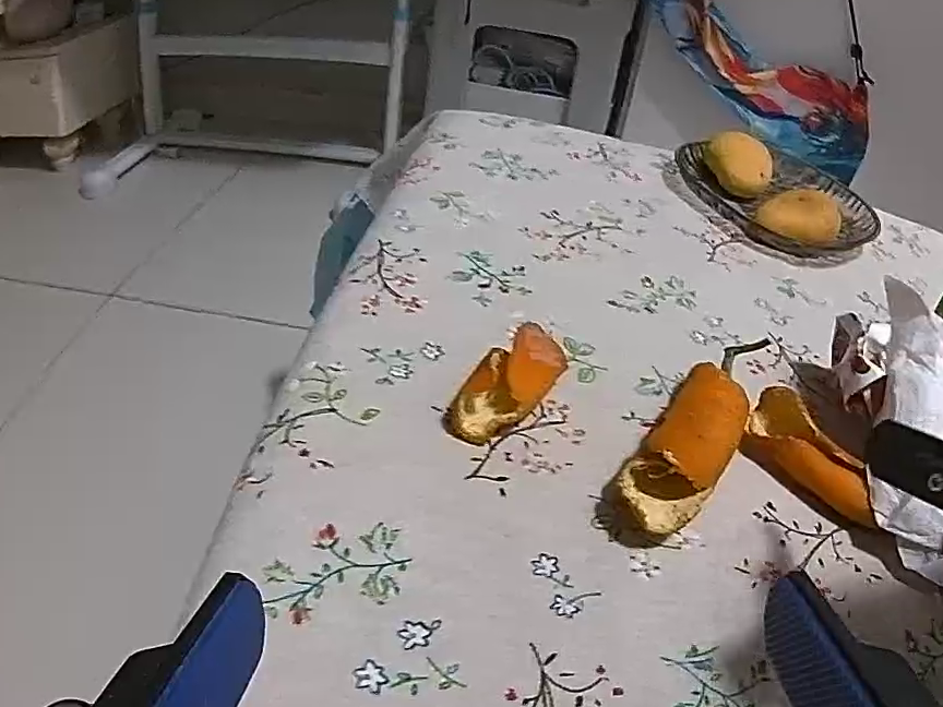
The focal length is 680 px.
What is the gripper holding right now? Nothing, its jaws are open
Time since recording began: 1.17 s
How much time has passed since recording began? It has been 1.17 s since recording began.
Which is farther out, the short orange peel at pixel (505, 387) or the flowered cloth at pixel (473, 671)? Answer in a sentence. Between the short orange peel at pixel (505, 387) and the flowered cloth at pixel (473, 671), the one lying at greater depth is the short orange peel.
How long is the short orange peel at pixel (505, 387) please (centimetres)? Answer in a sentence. The true length of the short orange peel at pixel (505, 387), not its pixel size, is 5 cm.
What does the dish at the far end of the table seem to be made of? Clear glass or plastic
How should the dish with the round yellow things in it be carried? Keep it level so nothing rolls out
